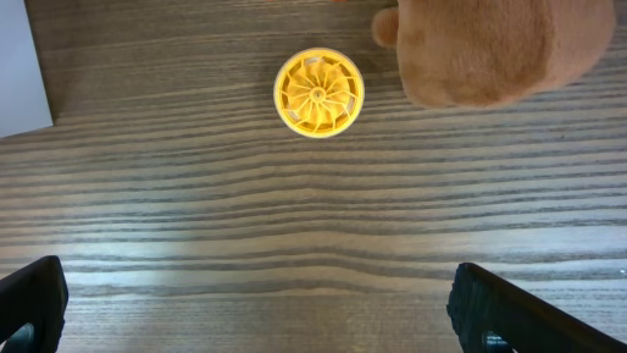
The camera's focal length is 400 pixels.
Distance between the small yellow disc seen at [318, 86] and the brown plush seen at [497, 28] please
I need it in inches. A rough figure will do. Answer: The brown plush seen at [497, 28] lies at a distance from the small yellow disc seen at [318, 86] of about 4 inches.
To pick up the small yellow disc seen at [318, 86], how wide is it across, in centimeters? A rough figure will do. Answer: The small yellow disc seen at [318, 86] has a width of 5 centimeters.
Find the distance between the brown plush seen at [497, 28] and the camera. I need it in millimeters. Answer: From the lens, the brown plush seen at [497, 28] is about 161 millimeters away.
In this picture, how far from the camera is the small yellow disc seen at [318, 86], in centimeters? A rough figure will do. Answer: The estimated depth of the small yellow disc seen at [318, 86] from the camera is 22 centimeters.
